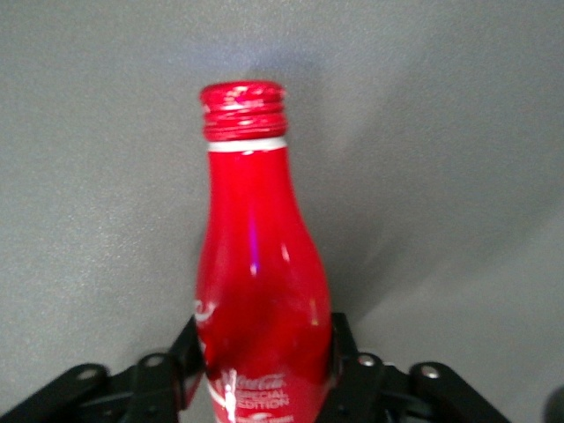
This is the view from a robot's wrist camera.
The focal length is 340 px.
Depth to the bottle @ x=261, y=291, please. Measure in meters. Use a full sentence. In camera coordinates, the bottle @ x=261, y=291 has a depth of 0.115 meters.
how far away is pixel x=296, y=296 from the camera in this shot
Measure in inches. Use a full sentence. The z-distance from the camera to pixel x=296, y=296 is 4.6 inches.
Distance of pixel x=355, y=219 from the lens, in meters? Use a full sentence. Relative to the camera, pixel x=355, y=219 sits at a depth of 0.147 meters.
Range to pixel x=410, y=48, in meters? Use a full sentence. Seen from the camera, pixel x=410, y=48 lies at a depth of 0.131 meters.
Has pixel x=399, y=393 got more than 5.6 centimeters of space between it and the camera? Yes.
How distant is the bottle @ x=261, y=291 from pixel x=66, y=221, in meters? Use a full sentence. The segment joining pixel x=66, y=221 and the bottle @ x=261, y=291 has a length of 0.092 meters.
